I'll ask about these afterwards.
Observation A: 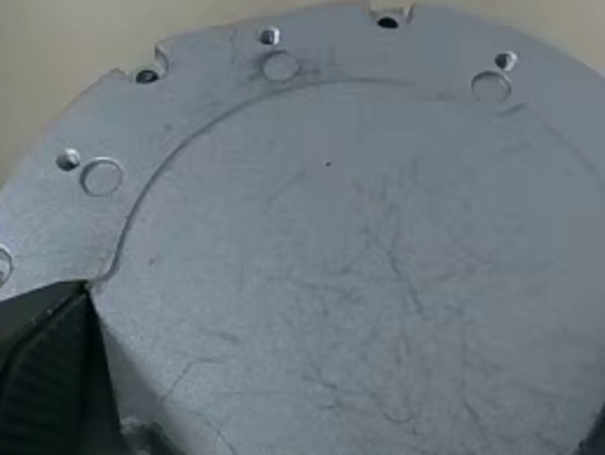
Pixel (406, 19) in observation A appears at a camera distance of 118 mm.
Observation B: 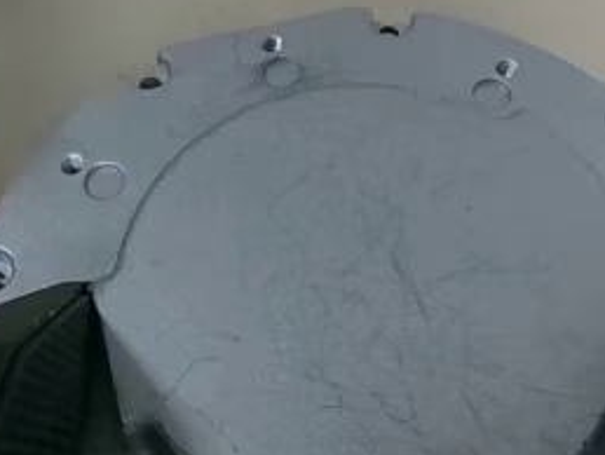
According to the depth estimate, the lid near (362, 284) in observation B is 97 mm from the camera.
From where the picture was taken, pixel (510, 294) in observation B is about 97 mm away.
